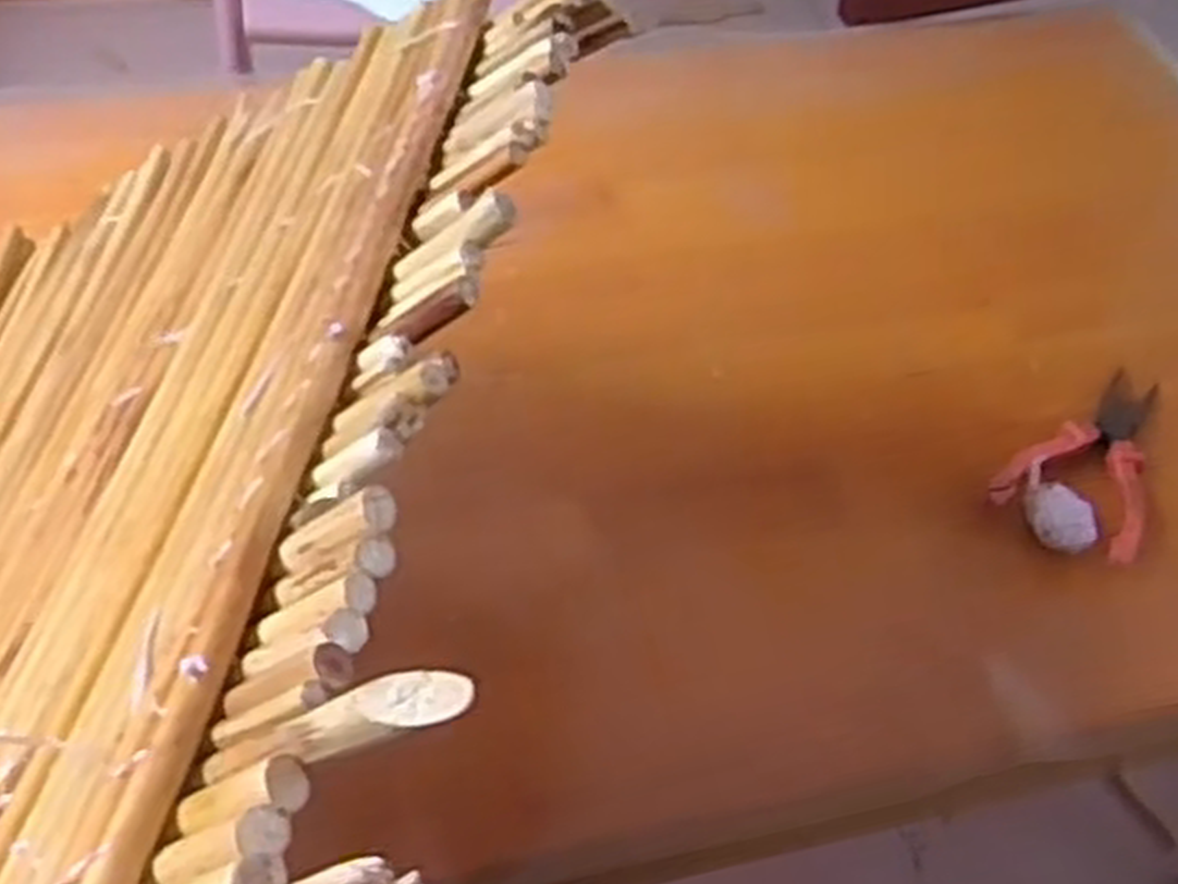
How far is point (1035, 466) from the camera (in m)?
0.674
